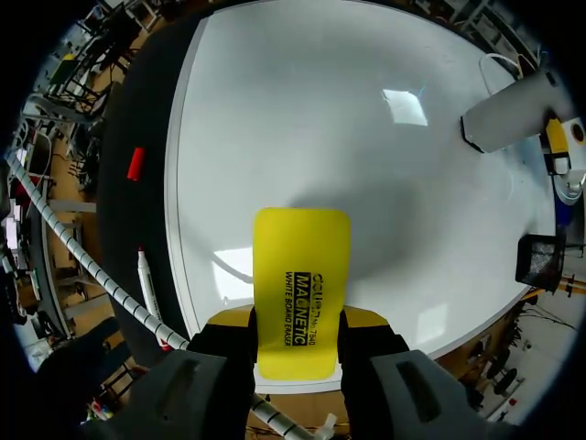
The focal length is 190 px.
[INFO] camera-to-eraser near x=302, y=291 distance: 9 centimeters
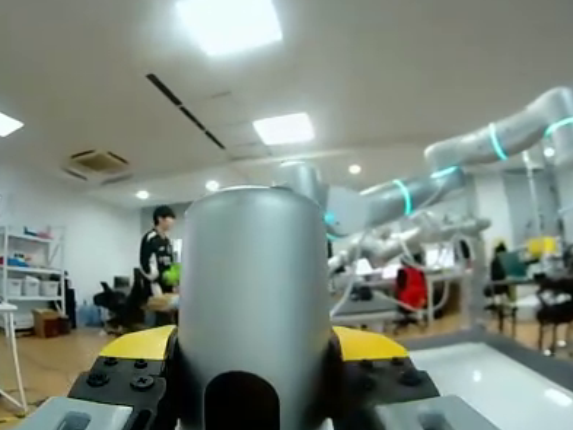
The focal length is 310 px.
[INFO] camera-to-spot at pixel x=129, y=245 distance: 543 centimeters
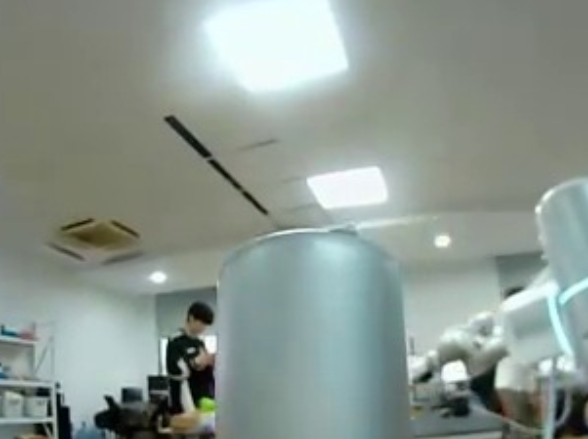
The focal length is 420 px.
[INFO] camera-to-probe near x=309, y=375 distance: 8 centimeters
